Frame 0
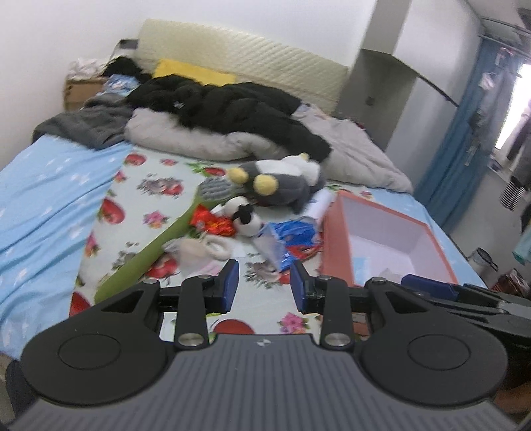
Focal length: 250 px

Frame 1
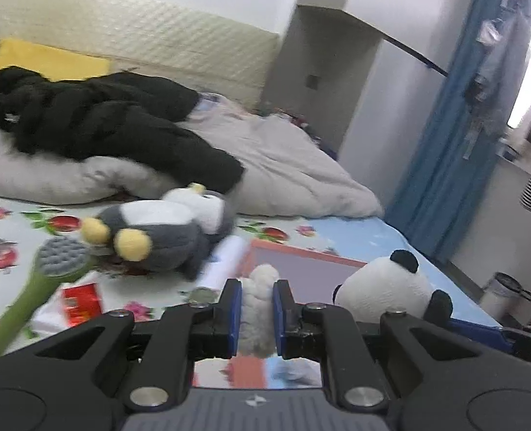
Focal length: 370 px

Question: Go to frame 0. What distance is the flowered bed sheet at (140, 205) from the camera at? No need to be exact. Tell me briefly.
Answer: About 524 mm.

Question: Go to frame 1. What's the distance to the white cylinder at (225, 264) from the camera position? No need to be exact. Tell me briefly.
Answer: Somewhere near 633 mm.

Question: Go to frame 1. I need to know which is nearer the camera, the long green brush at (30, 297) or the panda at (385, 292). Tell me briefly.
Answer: The panda sits closer.

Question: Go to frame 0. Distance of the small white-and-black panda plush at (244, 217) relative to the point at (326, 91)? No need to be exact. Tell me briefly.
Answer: Estimated: 1931 mm.

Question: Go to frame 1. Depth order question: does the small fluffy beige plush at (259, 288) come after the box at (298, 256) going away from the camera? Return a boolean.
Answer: false

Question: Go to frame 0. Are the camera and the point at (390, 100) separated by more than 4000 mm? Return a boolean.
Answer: false

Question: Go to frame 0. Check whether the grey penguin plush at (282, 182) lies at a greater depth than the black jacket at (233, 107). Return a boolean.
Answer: false

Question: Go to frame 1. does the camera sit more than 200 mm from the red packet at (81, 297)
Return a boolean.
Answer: true

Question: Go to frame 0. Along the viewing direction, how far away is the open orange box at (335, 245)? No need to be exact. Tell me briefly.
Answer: 495 mm, roughly.

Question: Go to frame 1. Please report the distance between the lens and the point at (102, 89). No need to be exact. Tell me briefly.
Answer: Maybe 889 mm.

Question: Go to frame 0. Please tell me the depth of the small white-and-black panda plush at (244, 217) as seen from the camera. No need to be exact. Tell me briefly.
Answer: It's 516 mm away.

